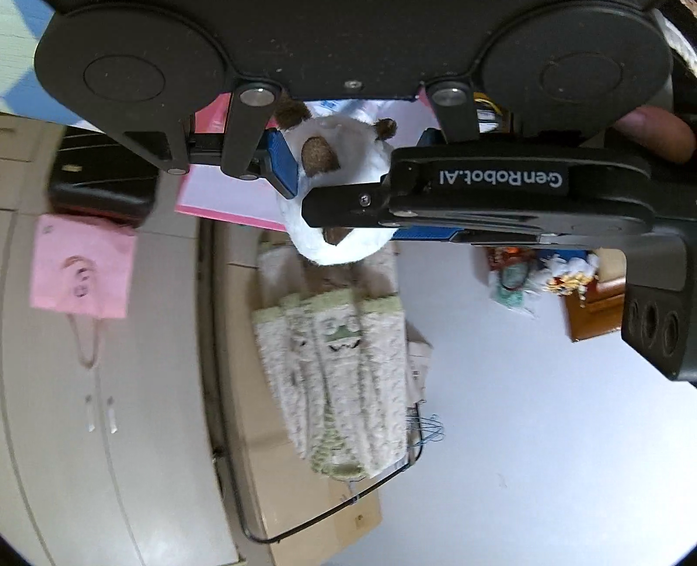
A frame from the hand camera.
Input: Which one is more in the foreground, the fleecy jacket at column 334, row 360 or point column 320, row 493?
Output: The fleecy jacket at column 334, row 360
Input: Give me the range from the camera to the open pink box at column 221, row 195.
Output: Approx. 40.8 cm
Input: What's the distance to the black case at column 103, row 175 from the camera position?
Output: Approx. 65.2 cm
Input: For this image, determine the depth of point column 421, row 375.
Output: Approx. 145.7 cm
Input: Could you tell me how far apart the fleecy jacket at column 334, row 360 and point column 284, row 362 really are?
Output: Approx. 22.4 cm
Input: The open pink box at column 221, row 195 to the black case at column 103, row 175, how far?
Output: Approx. 56.3 cm
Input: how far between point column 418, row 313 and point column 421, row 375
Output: Approx. 30.8 cm
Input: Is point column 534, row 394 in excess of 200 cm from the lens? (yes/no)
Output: No
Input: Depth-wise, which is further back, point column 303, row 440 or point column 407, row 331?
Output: Point column 407, row 331
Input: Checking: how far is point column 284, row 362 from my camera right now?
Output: Approx. 110.7 cm
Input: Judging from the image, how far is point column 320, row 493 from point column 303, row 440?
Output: Approx. 41.7 cm
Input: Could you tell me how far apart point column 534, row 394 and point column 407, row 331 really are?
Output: Approx. 70.8 cm
